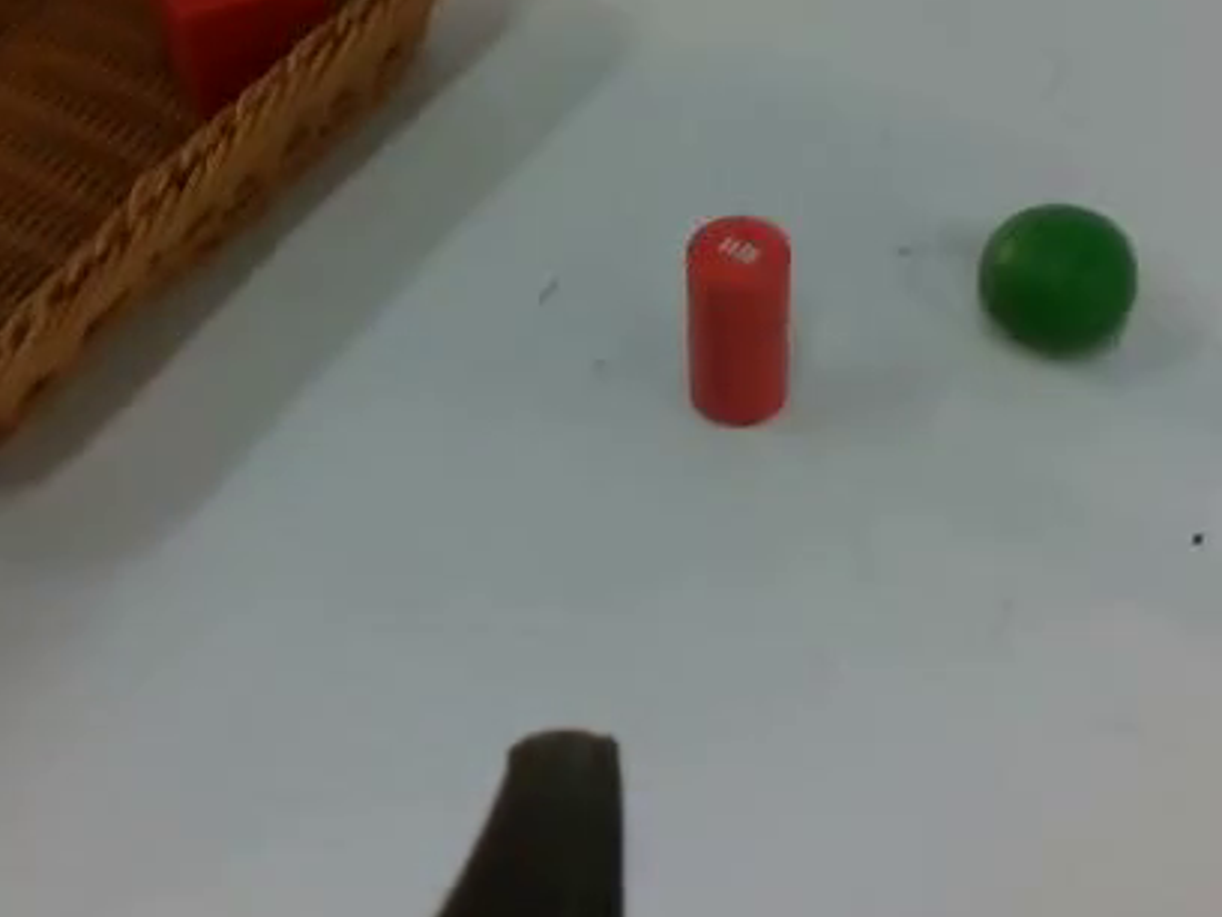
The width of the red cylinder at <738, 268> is 1.1 inches.
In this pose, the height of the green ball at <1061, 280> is 1.5 inches.
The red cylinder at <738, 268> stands 2.4 inches high.
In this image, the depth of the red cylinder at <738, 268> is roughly 19.4 inches.
